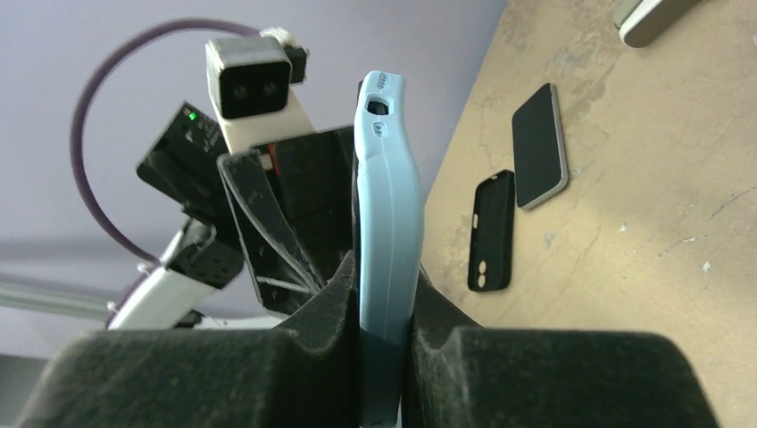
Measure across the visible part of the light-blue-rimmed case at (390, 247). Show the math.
Actual span ≈ 1.3 cm
Edges: (356, 249), (422, 247)
Span in pixels = √((422 - 356)² + (249 - 247)²) = 66 px
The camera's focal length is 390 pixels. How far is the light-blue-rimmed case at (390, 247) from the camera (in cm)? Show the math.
Depth = focal length · actual span / span in pixels = 390 · 1.3 / 66 = 7.7 cm
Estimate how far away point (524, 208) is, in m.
0.433
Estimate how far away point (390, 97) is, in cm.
9.6
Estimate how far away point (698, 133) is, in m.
0.277
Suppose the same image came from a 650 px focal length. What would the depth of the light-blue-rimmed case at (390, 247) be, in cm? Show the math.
Depth = focal length · actual span / span in pixels = 650 · 1.3 / 66 = 12.8 cm
